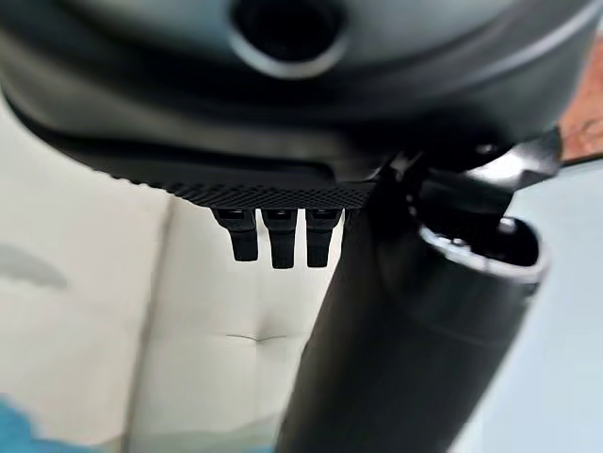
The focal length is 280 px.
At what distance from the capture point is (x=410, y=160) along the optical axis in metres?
0.064

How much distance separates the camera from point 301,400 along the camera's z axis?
0.102m

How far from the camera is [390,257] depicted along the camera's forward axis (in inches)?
2.89

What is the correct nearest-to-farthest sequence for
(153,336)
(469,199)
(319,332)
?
(469,199) → (319,332) → (153,336)

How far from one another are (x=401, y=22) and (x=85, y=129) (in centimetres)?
6.4

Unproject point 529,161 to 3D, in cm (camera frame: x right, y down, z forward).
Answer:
(4.9, -1.7, 6.5)

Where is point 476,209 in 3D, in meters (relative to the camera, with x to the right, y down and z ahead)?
(0.039, -0.007, 0.069)

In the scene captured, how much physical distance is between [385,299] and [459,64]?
53 mm

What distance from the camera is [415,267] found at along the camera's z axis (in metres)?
0.068

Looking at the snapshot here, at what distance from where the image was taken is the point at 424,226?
6.9 centimetres

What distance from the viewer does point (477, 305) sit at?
2.62 inches

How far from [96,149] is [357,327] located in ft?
0.260

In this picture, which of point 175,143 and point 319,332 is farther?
point 319,332

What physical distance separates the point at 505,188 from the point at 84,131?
0.307ft

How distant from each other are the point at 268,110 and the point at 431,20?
3.0 cm

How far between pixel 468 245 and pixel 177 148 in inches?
2.77

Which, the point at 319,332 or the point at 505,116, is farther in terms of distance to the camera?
the point at 319,332

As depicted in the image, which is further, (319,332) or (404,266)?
(319,332)

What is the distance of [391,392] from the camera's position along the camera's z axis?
0.272 feet

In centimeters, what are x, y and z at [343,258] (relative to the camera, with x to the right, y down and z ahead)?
(0.9, 0.7, 9.2)

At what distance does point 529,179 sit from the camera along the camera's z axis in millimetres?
67

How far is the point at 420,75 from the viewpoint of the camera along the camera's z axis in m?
0.049

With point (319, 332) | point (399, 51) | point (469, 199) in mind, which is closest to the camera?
point (399, 51)
